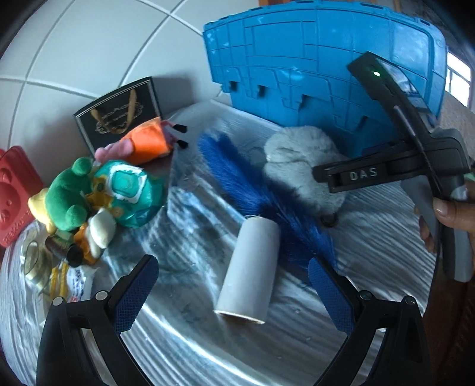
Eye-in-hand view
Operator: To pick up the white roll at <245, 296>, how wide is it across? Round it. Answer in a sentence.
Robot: The white roll at <245, 296> is roughly 4 cm across.
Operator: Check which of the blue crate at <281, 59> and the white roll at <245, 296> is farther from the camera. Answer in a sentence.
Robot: For the blue crate at <281, 59> versus the white roll at <245, 296>, the deeper object is the blue crate.
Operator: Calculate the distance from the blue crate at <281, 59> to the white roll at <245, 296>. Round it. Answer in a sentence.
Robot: Measured in 3D, the distance from the blue crate at <281, 59> to the white roll at <245, 296> is 37 cm.
